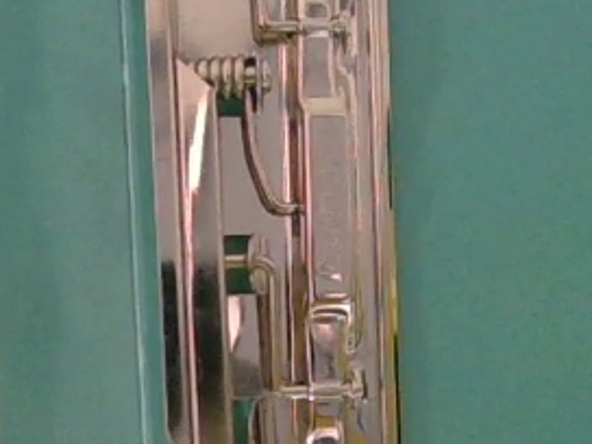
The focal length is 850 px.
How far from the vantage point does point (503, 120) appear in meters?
0.129

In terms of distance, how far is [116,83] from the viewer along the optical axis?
0.117 m

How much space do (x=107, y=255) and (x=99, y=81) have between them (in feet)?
0.078

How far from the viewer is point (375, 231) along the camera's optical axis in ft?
0.386

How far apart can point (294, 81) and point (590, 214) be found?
49 millimetres

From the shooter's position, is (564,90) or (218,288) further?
(564,90)

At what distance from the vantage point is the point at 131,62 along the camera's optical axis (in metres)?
0.118

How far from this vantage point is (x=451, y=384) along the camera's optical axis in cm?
12.3

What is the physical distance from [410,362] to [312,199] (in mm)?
28

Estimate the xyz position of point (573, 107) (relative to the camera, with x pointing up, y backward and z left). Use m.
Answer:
(0.016, -0.131, -0.040)

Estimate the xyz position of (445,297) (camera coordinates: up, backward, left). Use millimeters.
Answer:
(-11, -124, -21)

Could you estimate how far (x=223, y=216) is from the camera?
0.364ft

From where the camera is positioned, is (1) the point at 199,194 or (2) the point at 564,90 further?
(2) the point at 564,90

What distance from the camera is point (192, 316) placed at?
0.109 meters

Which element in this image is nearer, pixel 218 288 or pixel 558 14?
pixel 218 288

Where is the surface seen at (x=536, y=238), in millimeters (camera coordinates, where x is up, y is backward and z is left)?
(-3, -128, -35)

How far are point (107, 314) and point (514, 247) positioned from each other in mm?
59

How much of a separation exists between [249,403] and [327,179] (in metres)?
0.032

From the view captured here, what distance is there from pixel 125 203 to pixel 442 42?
0.051 m

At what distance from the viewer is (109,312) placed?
113 mm

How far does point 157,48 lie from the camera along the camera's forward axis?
0.366 ft
